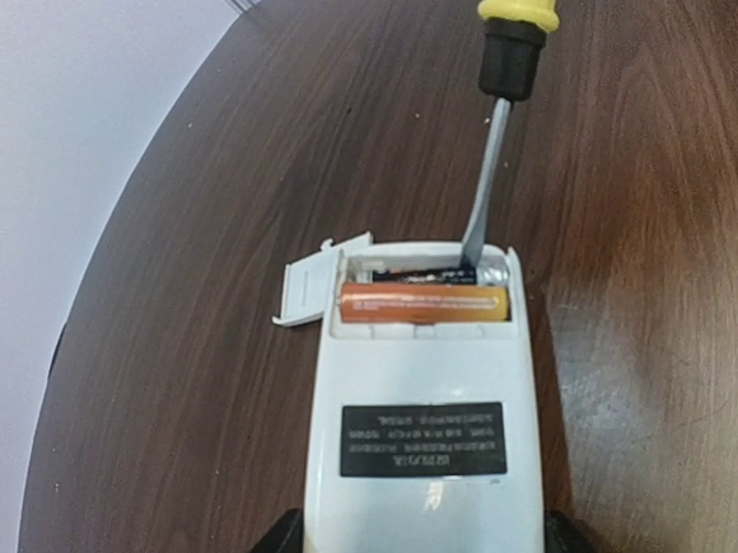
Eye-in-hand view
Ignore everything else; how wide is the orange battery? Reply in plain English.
It measures about 0.010m.
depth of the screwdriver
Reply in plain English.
0.078m, roughly.
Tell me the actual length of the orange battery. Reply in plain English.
Somewhere around 0.043m.
